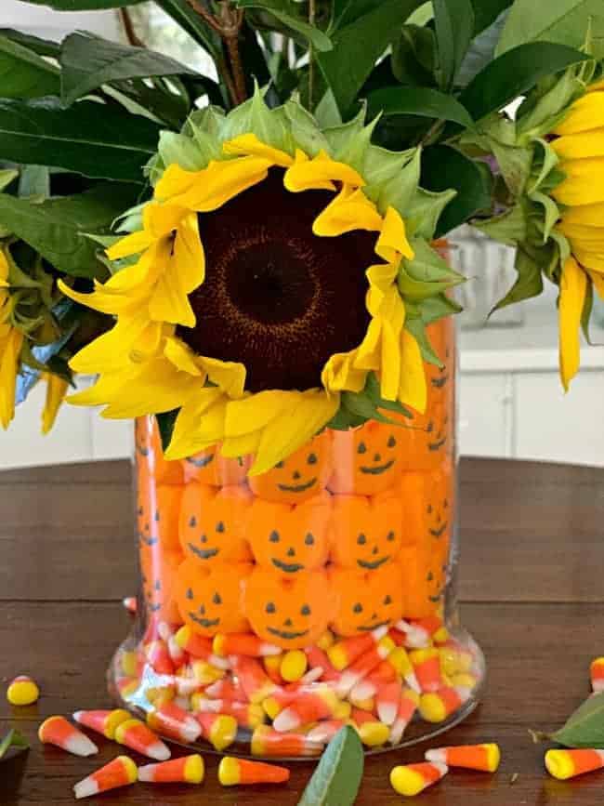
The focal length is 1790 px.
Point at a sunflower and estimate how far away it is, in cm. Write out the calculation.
Pixel: (269, 284)
Opposite edges: (105, 415), (414, 150)
Size in the image = √((414 - 105)² + (415 - 150)²) = 407 px
True size ≈ 11.8 cm
Depth = focal length × true size / size in the image = 1790 × 11.8 / 407 = 51.9 cm
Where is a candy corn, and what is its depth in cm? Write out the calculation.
Pixel: (467, 757)
Opposite edges: (426, 755), (500, 758)
Size in the image = √((500 - 426)² + (758 - 755)²) = 74 px
True size ≈ 2.5 cm
Depth = focal length × true size / size in the image = 1790 × 2.5 / 74 = 60.5 cm
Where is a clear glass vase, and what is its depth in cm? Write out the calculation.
Pixel: (302, 587)
Opposite edges: (142, 714), (454, 469)
Size in the image = √((454 - 142)² + (714 - 469)²) = 397 px
True size ≈ 13.6 cm
Depth = focal length × true size / size in the image = 1790 × 13.6 / 397 = 61.3 cm
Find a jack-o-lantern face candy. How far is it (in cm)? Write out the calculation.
Pixel: (289, 607)
Opposite edges: (243, 600), (332, 614)
Size in the image = √((332 - 243)² + (614 - 600)²) = 90 px
True size ≈ 3.0 cm
Depth = focal length × true size / size in the image = 1790 × 3.0 / 90 = 59.7 cm
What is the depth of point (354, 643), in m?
0.61
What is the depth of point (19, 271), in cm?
56.2
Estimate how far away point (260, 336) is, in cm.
53.7
